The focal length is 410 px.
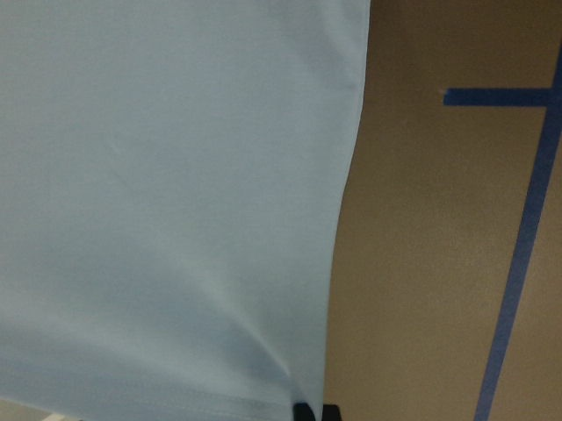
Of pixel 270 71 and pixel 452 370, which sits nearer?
pixel 270 71

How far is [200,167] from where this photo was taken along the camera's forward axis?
0.272m

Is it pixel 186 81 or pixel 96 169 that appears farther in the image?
pixel 96 169

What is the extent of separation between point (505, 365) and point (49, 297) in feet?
1.122

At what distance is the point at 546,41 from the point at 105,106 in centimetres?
26.3

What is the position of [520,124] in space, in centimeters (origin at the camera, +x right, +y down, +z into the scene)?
(13.5, -4.8, 23.0)

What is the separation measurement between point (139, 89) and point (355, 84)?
138 mm

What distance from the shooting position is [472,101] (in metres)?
0.232

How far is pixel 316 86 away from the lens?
0.816ft

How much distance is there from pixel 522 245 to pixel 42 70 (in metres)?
0.332

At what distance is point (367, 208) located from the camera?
0.906 feet

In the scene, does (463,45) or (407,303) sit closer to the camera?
(463,45)

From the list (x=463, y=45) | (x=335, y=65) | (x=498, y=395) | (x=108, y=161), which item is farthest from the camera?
(x=498, y=395)

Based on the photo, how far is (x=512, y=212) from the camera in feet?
0.823

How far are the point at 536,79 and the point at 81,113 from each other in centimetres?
27.9

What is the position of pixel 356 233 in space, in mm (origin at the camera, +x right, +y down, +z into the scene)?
(53, 17, 286)

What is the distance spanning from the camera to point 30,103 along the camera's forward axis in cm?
27.5

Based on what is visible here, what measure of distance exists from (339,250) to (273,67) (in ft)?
0.439

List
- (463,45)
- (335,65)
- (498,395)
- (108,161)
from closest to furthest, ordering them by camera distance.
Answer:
(463,45) < (335,65) < (108,161) < (498,395)

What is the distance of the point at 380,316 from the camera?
0.308 m

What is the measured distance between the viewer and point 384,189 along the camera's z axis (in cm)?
26.7

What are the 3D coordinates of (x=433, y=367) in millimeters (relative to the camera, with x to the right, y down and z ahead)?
(117, 122, 314)

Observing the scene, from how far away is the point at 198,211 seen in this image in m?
0.281
